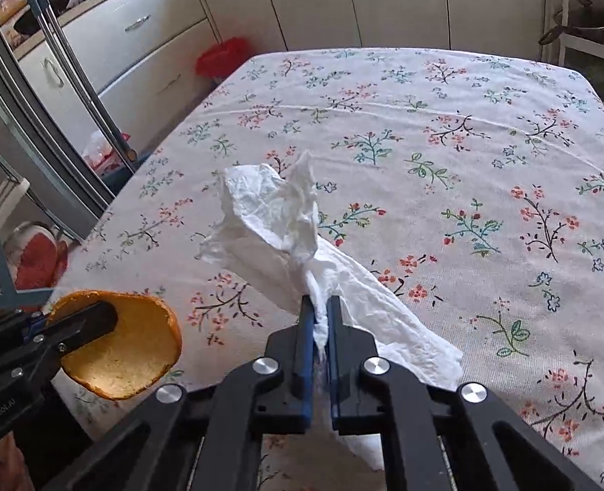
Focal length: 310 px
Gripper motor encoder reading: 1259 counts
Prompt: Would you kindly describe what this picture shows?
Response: A dark gripper is holding a crumpled tissue over a table covered with a floral cloth in what looks like a kitchen.

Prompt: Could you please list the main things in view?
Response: In view are a table with a patterned cloth, a crumpled tissue, a piece of hollow peel, gripper jaws and some kitchen cabinets.

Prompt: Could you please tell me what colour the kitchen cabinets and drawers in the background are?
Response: The cabinets and drawers are white or off-white.

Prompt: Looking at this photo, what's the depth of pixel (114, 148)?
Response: ~664 mm

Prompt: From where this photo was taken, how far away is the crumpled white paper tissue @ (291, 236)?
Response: ~127 mm

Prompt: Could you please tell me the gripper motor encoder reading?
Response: 1259 counts

